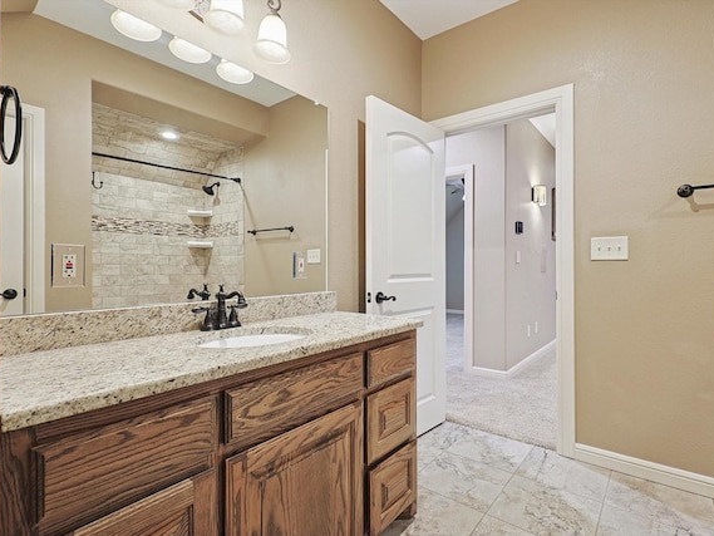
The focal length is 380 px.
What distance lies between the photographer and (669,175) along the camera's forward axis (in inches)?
70.4

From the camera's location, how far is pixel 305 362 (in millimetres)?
1106

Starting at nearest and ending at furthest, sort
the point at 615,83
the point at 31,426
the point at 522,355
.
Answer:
the point at 31,426
the point at 615,83
the point at 522,355

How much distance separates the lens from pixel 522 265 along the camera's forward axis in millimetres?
3862

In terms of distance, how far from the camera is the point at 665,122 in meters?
1.80

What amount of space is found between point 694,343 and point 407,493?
1524 millimetres

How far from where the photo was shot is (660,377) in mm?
1822

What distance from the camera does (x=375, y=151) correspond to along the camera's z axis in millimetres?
2043

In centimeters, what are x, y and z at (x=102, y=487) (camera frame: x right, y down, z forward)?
(-48, 41, 72)

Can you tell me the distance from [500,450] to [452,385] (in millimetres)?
1135

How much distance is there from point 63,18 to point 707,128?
2.58m

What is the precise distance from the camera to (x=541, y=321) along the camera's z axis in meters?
4.36

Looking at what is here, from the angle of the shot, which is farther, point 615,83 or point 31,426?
point 615,83

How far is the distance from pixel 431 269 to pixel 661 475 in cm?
157

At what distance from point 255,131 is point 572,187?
1694 mm

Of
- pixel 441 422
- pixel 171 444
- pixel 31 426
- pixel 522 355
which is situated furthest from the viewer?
pixel 522 355

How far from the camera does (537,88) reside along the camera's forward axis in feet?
7.15

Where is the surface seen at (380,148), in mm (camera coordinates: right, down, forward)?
(134, -658, 2077)

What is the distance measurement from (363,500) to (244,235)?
113 centimetres

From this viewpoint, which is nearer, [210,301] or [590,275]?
[210,301]

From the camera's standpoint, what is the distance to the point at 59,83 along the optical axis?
3.83 ft

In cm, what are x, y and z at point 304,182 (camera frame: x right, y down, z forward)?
(-26, -43, 191)

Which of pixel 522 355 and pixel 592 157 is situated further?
pixel 522 355
